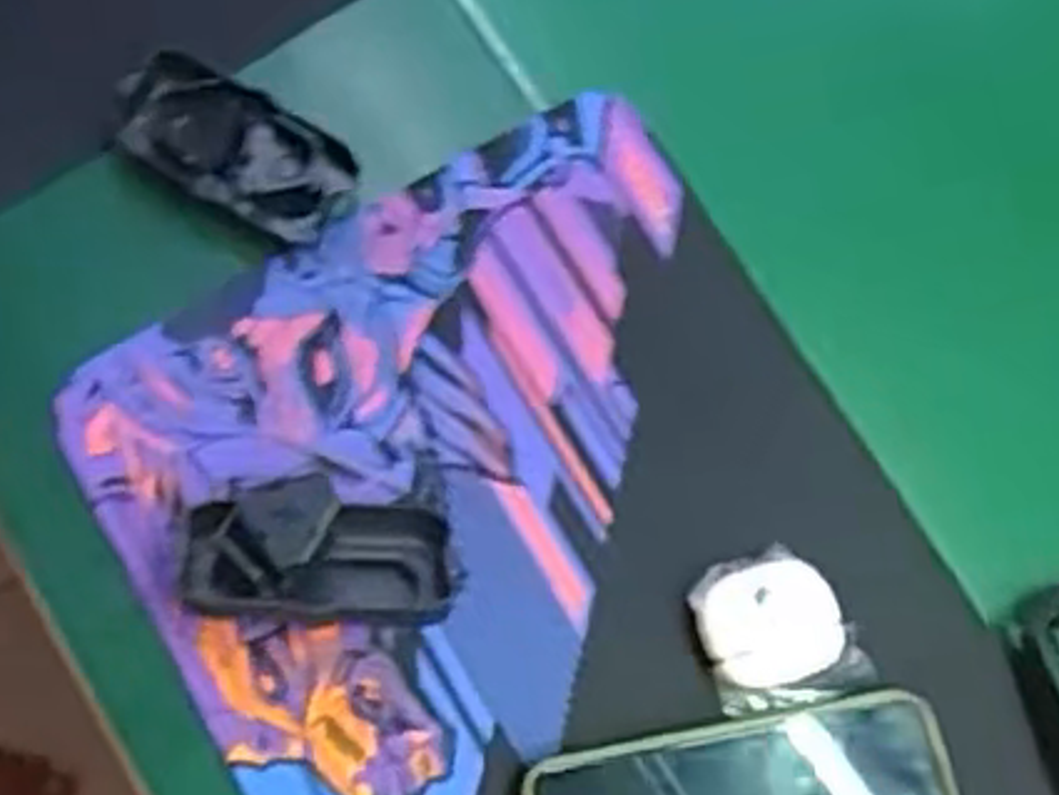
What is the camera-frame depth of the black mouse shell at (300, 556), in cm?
58.6
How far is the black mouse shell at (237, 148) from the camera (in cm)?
64.2
